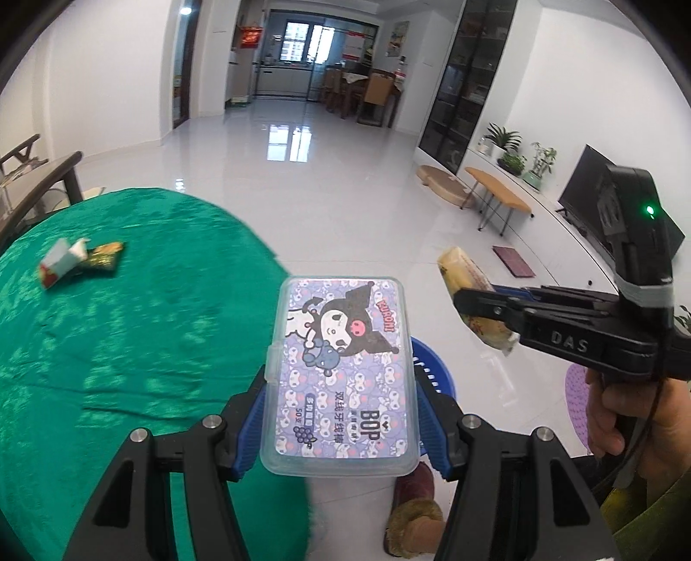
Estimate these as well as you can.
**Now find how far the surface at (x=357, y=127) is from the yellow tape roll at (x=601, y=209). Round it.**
no yellow tape roll in view

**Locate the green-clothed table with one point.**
(x=130, y=345)

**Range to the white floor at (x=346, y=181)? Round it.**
5 feet

